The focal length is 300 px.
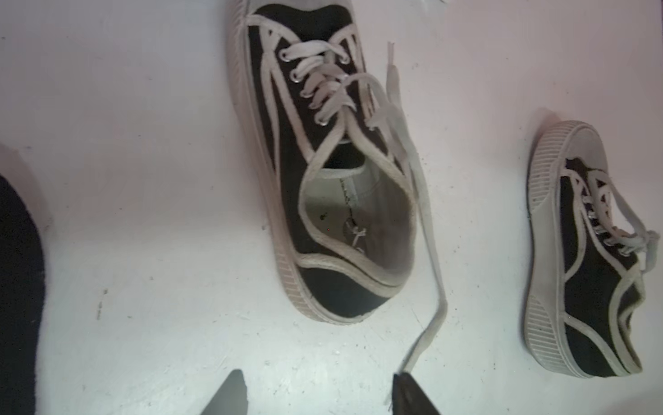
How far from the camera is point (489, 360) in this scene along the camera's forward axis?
0.31 meters

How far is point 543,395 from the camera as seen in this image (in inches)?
13.36

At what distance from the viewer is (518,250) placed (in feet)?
1.10

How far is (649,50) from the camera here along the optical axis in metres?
0.48

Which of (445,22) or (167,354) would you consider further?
(445,22)

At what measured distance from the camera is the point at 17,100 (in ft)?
0.55

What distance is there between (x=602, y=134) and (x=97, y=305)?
1.864 ft

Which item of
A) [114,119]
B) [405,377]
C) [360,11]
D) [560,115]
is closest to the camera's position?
[405,377]

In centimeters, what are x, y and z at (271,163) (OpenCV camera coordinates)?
(-3.8, -2.5, 18.8)

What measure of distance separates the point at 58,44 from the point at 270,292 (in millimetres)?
198

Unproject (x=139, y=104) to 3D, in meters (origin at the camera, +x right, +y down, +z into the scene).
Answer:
(-0.126, -0.062, 0.193)

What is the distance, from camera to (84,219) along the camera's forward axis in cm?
17.6

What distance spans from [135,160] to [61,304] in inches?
3.56

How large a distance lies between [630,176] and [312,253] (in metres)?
0.50

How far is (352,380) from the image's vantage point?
9.62 inches

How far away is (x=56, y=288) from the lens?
0.550ft

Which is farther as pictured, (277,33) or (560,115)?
(560,115)

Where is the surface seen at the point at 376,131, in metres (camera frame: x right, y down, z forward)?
(0.026, -0.042, 0.184)

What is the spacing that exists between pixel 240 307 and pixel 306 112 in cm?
13.3

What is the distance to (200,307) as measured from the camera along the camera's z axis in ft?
0.66

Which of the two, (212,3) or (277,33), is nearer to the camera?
(277,33)

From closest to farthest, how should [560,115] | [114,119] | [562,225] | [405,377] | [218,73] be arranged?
1. [405,377]
2. [114,119]
3. [218,73]
4. [562,225]
5. [560,115]

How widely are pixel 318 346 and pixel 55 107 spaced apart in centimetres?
23.0
